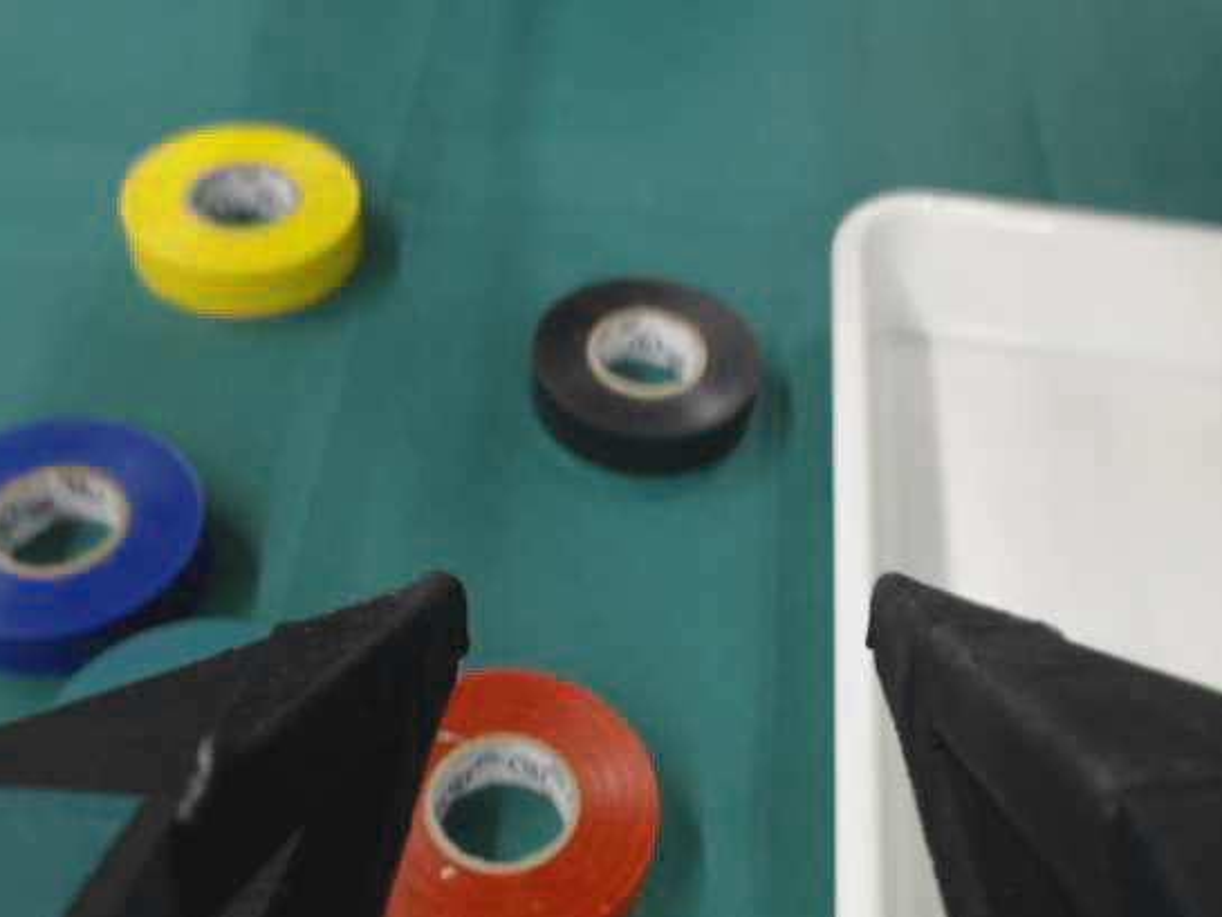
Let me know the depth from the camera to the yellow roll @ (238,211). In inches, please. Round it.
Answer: 19 in, roughly.
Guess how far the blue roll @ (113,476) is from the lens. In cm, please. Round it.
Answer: The blue roll @ (113,476) sits about 39 cm away.
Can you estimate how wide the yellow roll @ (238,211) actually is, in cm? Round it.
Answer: Around 7 cm, I'd say.
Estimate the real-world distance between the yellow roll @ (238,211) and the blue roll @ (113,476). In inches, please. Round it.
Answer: The distance is about 5 in.
